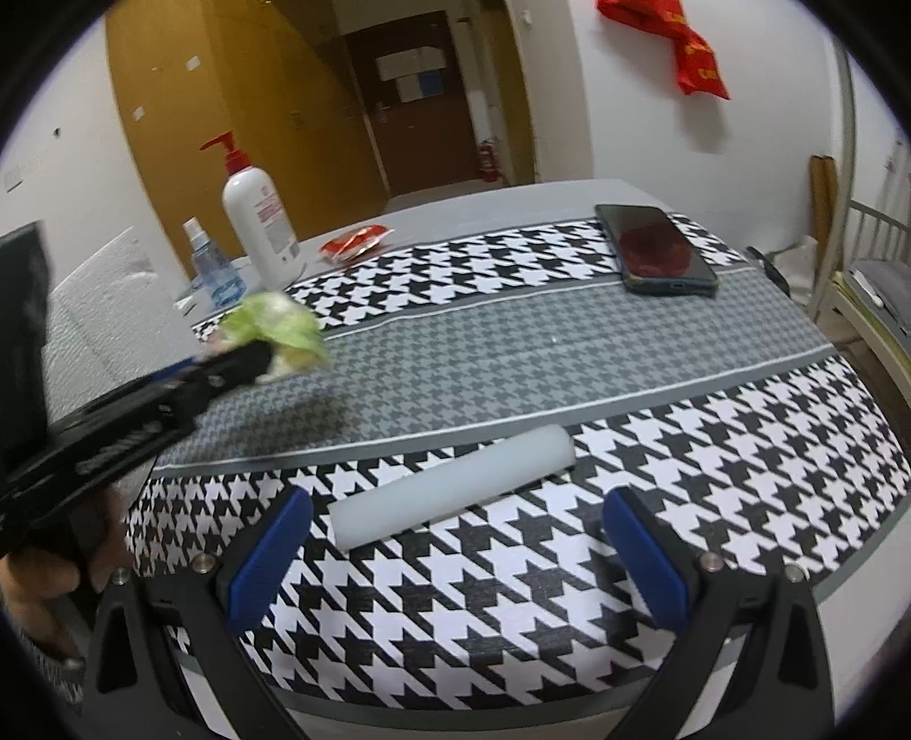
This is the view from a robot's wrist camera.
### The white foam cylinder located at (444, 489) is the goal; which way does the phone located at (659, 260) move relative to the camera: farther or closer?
closer

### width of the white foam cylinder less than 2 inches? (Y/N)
Y

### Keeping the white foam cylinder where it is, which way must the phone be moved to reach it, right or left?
left

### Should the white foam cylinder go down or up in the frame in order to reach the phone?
up

